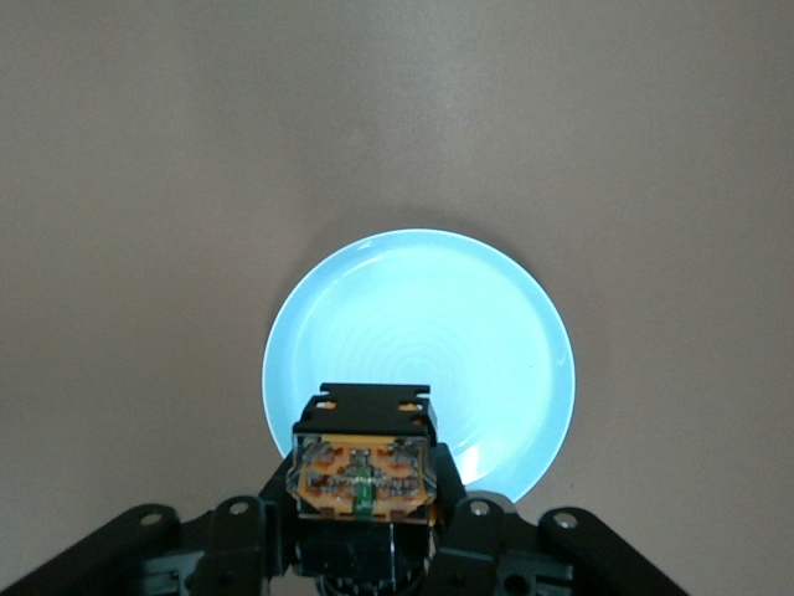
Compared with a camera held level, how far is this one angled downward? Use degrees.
84
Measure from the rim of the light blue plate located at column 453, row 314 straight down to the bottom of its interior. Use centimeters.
1.5
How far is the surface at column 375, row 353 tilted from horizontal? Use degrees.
1
